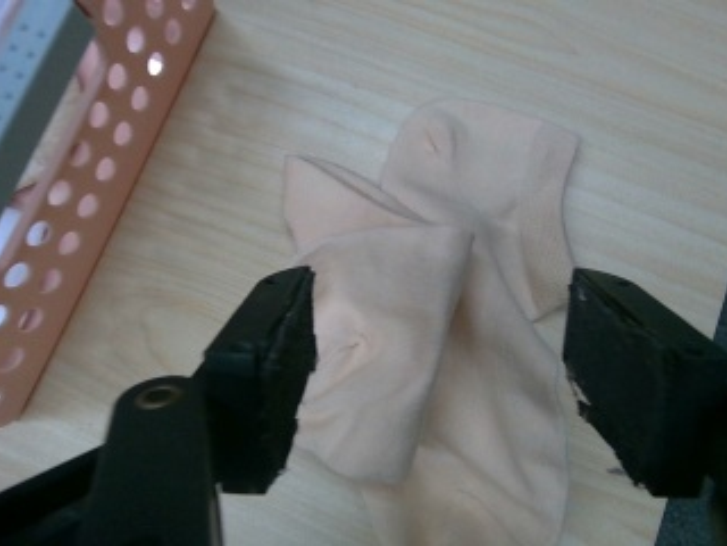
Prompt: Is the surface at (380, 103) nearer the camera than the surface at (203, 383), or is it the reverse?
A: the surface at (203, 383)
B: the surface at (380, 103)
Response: A

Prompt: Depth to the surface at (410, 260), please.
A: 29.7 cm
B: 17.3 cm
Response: B

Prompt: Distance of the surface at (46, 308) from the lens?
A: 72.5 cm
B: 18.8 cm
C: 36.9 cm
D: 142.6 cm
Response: B

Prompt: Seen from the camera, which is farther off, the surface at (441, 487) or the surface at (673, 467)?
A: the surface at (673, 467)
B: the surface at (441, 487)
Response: B

